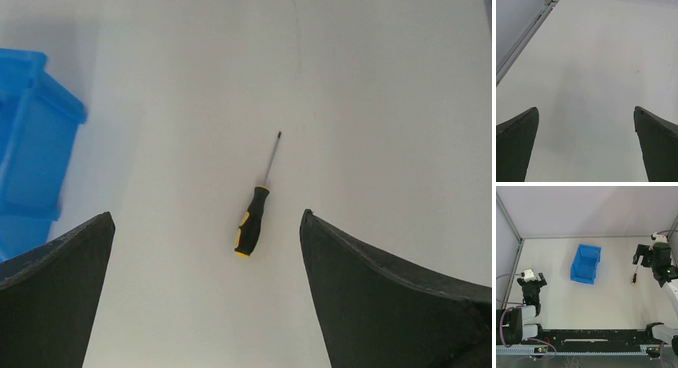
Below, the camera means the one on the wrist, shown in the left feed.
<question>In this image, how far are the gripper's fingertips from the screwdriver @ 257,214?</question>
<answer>9.2 in</answer>
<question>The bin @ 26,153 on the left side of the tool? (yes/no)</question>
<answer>yes</answer>
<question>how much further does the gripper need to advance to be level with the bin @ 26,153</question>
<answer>6.9 in</answer>
